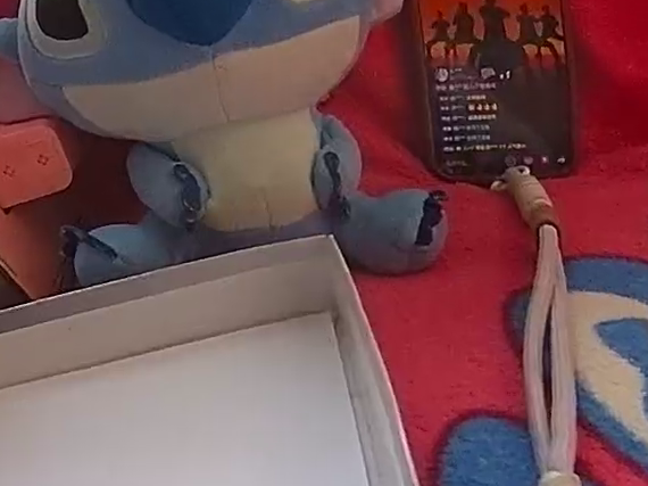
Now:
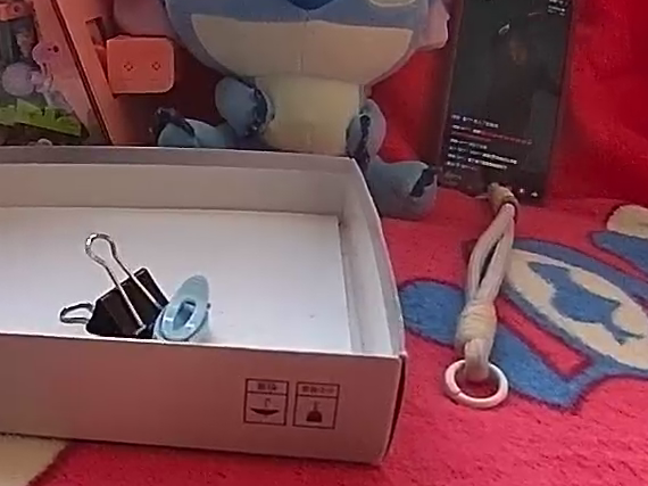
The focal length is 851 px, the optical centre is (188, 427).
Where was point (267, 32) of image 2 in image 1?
[167, 87]
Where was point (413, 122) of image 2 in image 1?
[389, 110]
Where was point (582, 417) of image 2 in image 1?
out of view
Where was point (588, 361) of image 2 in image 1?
out of view
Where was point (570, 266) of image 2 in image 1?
out of view
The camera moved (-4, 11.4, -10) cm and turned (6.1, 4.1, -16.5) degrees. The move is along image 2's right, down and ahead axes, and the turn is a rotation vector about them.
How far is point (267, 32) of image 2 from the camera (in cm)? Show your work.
Same point in image 1: (167, 87)
Lens distortion: too large to triangulate
Depth by eye ≈ 42.1 cm
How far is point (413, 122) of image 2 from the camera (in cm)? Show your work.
Same point in image 1: (389, 110)
Lens distortion: too large to triangulate
Depth by eye ≈ 52.4 cm
